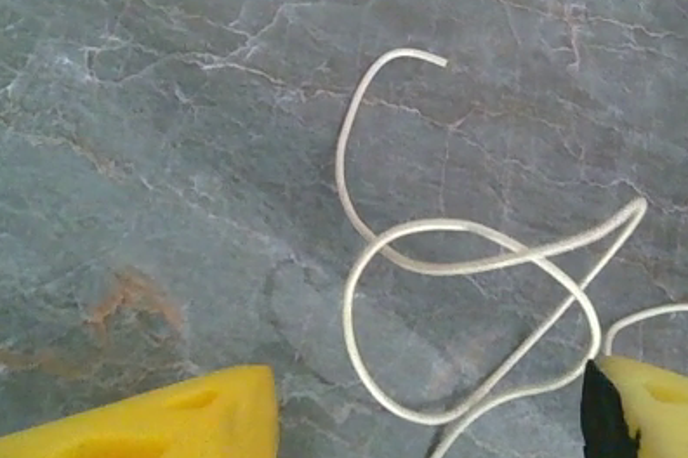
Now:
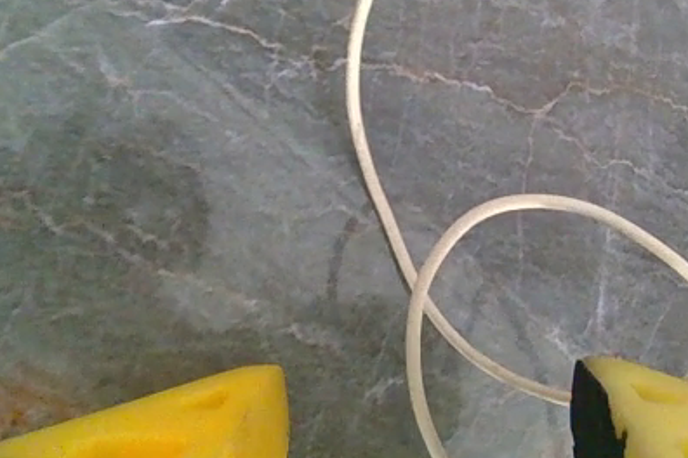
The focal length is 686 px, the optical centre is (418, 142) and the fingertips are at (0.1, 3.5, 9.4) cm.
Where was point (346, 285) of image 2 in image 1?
[325, 231]
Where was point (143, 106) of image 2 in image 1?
[200, 117]
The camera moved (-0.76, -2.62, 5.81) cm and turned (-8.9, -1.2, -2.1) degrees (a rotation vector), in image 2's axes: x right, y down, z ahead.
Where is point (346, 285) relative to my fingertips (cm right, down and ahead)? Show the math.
Same point in image 1: (325, 231)
Lens distortion: small
Corrected for the turn = (325, 231) rotated by (8.9, 1.2, 2.1) degrees = (339, 121)
Parallax in y = 121 − 285 = -164 px
Pixels from centre = 121 − 142 = -21 px
Depth = (focal length × move down − pixels from centre × move ahead) ÷ parallax = (686 × (-2.62) − (-21) × 5.81) ÷ (-164) = (-1797.32 − (-122.01)) ÷ (-164) = -1675.31 ÷ (-164) = 10.2 cm
Right of the camera = (x − centre x) × depth ÷ focal length = (346 − 418) × 10.2 ÷ 686 = -1.1 cm
Down from the camera = (y − centre y) × depth ÷ focal length = (285 − 142) × 10.2 ÷ 686 = 2.1 cm
Offset = (right, down, depth) − fingertips = (-1.1, 2.1, 10.2) − (0.1, 3.5, 9.4) = (-1.2, -1.4, 0.8) cm
Between the fingers? maybe
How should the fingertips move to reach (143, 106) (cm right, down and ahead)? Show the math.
Same point in image 1: (200, 117)
Lens distortion: small
Corrected for the turn = (200, 117) rotated by (8.9, 1.2, 2.1) degrees = (215, 1)
Parallax in y = 1 − 106 = -105 px
Pixels from centre = 1 − 142 = -141 px
Depth = (focal length × move down − pixels from centre × move ahead) ÷ parallax = (686 × (-2.62) − (-141) × 5.81) ÷ (-105) = (-1797.32 − (-819.21)) ÷ (-105) = -978.11 ÷ (-105) = 9.3 cm
Right of the camera = (x − centre x) × depth ÷ focal length = (143 − 418) × 9.3 ÷ 686 = -3.7 cm
Down from the camera = (y − centre y) × depth ÷ focal length = (106 − 142) × 9.3 ÷ 686 = -0.5 cm
Offset = (right, down, depth) − fingertips = (-3.7, -0.5, 9.3) − (0.1, 3.5, 9.4) = (-3.8, -4.0, -0.1) cm
Between the fingers? no
